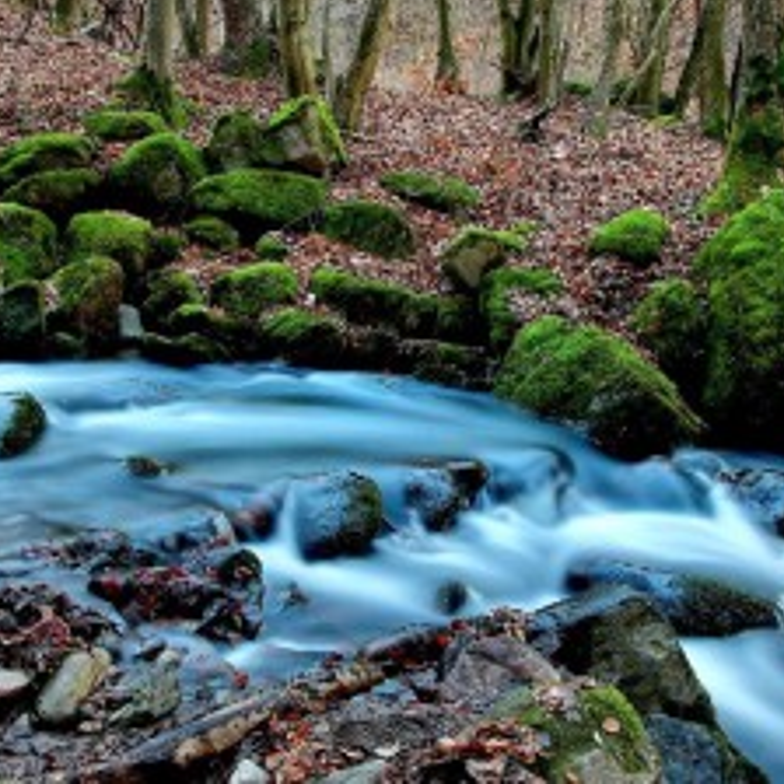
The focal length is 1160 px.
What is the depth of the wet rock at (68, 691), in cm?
428.9
